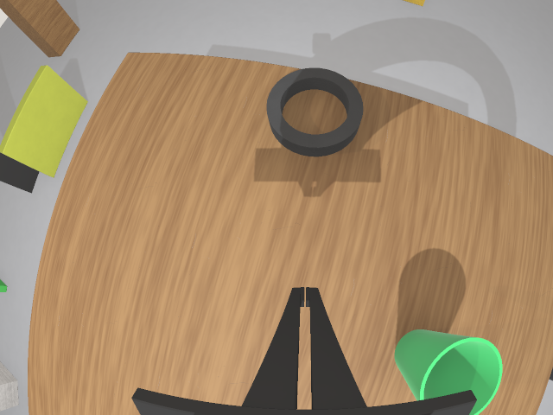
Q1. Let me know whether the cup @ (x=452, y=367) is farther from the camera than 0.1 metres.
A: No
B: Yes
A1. B

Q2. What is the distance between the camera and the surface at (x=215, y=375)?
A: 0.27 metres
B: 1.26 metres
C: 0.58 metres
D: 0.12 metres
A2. A

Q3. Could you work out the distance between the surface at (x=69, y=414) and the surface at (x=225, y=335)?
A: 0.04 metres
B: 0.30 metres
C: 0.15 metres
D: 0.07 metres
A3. B

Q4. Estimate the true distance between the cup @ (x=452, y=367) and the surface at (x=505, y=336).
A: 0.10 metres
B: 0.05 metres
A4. A

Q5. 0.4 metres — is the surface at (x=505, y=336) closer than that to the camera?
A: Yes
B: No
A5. A

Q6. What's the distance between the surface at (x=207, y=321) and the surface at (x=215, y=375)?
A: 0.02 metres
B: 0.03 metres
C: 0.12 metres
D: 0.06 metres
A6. D

